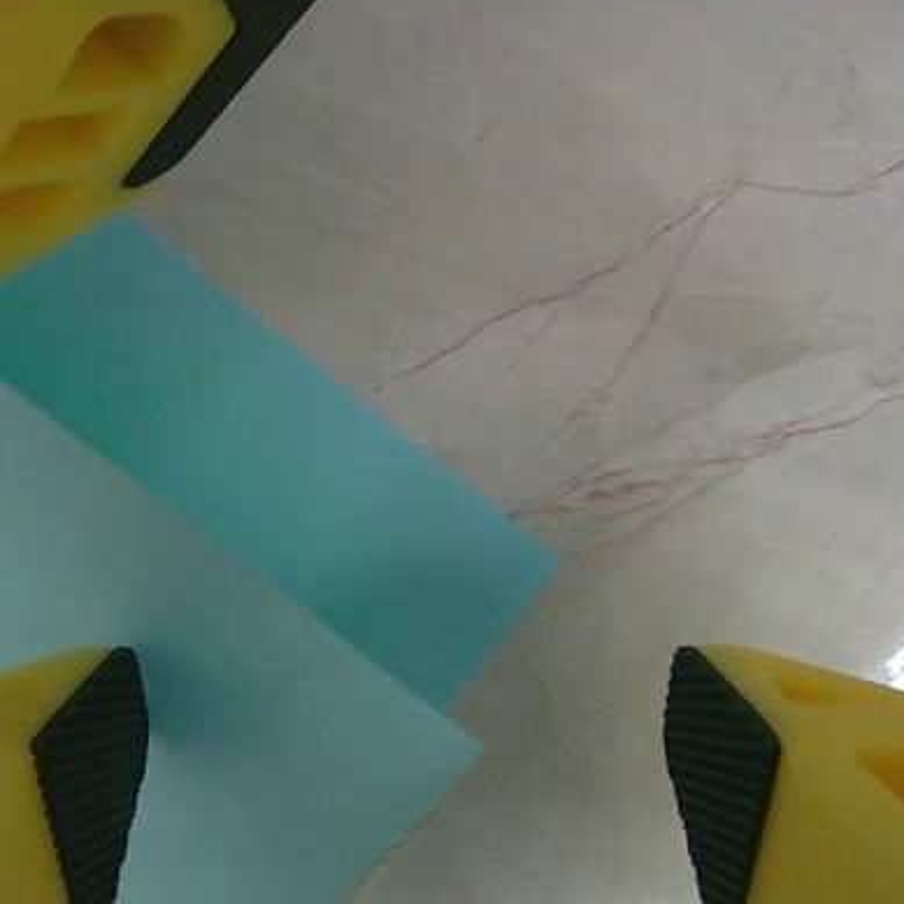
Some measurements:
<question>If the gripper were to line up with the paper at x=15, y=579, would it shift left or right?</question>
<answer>left</answer>
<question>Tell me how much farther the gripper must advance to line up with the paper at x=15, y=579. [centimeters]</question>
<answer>about 3.2 centimeters</answer>
